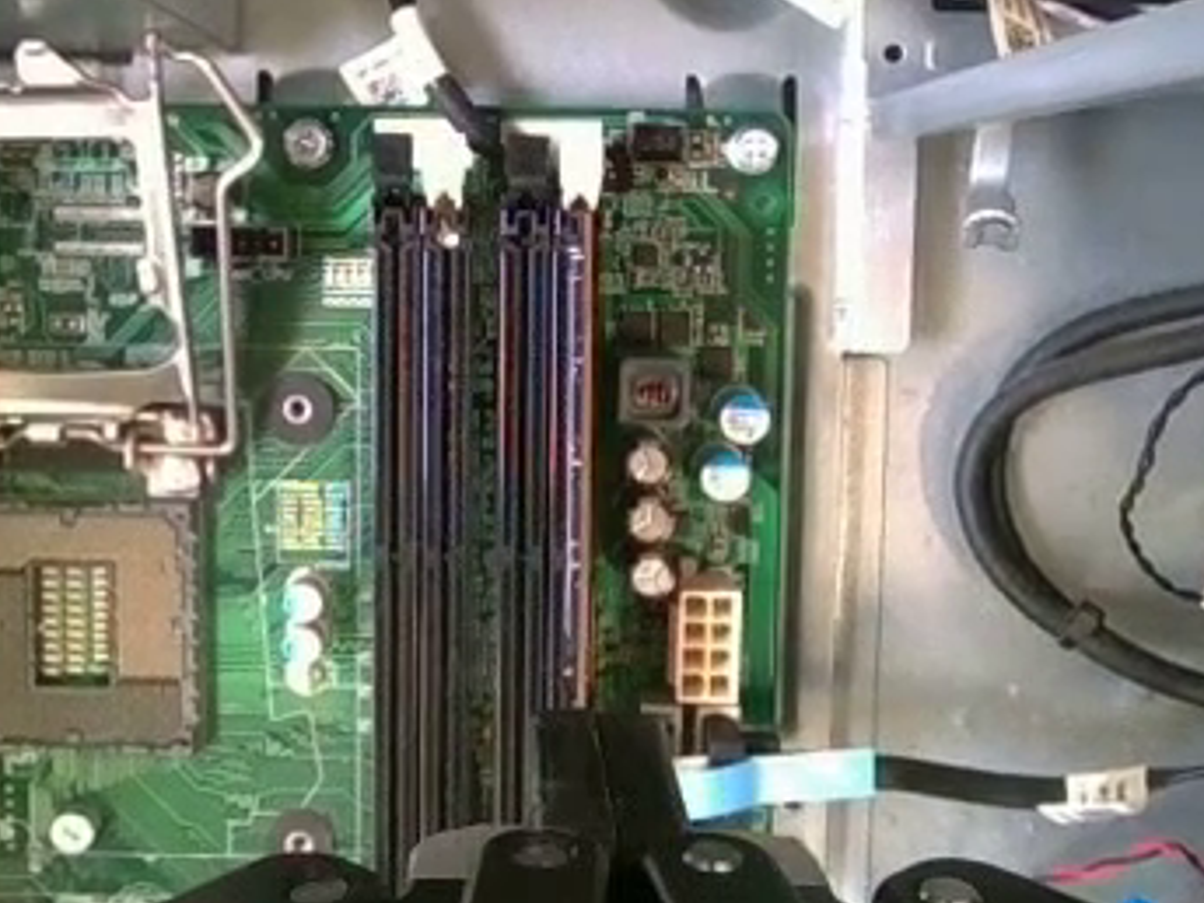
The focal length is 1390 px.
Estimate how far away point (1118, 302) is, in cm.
23.9
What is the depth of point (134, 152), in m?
0.225
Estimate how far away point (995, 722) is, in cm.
24.7
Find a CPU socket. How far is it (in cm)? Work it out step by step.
Pixel: (64, 607)
Endpoints: (77, 512), (77, 743)
Span in the image = 743 - 512 = 231 px
Real span ≈ 3.9 cm
Depth = focal length · real span / span in the image = 1390 · 3.9 / 231 = 23.5 cm
